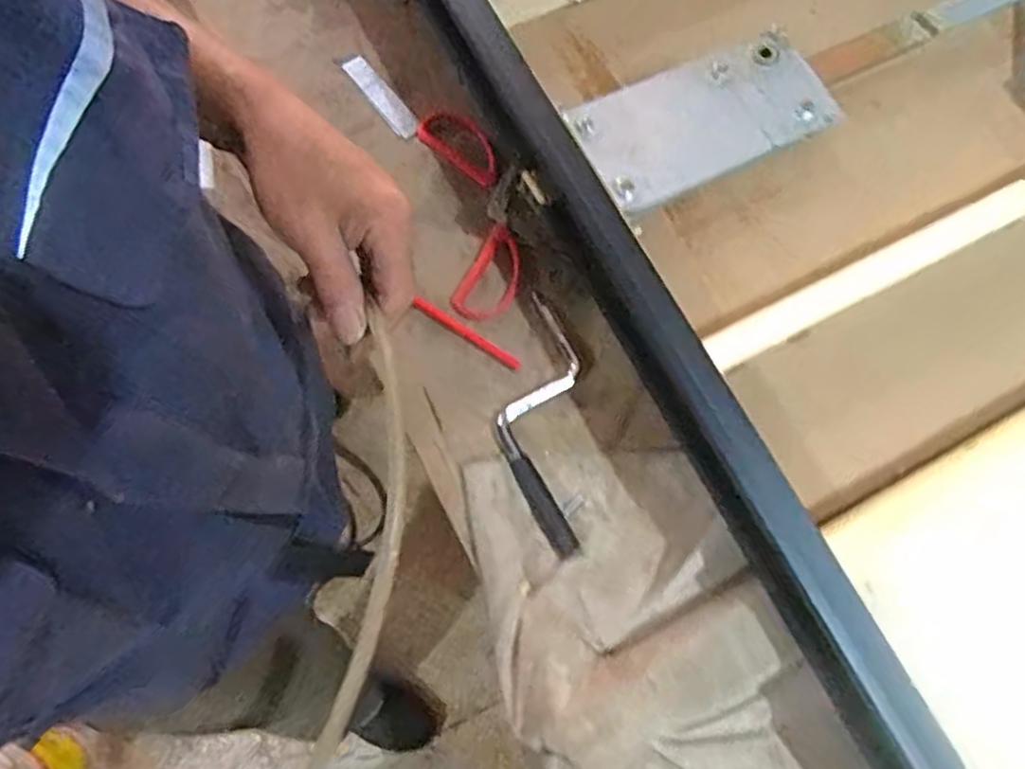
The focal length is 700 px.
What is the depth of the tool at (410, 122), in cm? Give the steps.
Edge pixels: (338, 65), (496, 163)
Physical size parallel to the image plane ≈ 18.5 cm
Size in pixels = √((496 - 338)² + (163 - 65)²) = 186 px
Depth = focal length × physical size / size in pixels = 700 × 18.5 / 186 = 69.6 cm
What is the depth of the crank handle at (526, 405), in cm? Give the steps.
Edge pixels: (539, 296), (537, 524)
Physical size parallel to the image plane ≈ 20.0 cm
Size in pixels = √((539 - 537)² + (524 - 296)²) = 228 px
Depth = focal length × physical size / size in pixels = 700 × 20.0 / 228 = 61.4 cm
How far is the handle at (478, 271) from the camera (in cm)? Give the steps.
Edge pixels: (508, 228), (459, 314)
Physical size parallel to the image plane ≈ 9.2 cm
Size in pixels = √((508 - 459)² + (314 - 228)²) = 99 px
Depth = focal length × physical size / size in pixels = 700 × 9.2 / 99 = 65.1 cm
